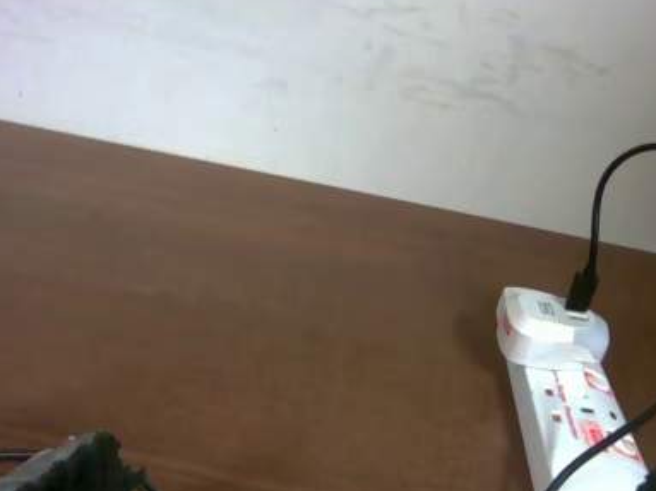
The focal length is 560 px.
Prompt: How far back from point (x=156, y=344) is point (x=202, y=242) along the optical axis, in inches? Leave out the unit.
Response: 4.6

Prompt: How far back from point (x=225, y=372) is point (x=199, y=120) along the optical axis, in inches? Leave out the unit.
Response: 10.4

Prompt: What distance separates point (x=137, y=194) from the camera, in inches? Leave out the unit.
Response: 21.4

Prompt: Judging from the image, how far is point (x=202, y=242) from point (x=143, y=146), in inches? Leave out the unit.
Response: 8.2

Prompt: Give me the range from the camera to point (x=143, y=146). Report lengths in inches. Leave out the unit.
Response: 25.0

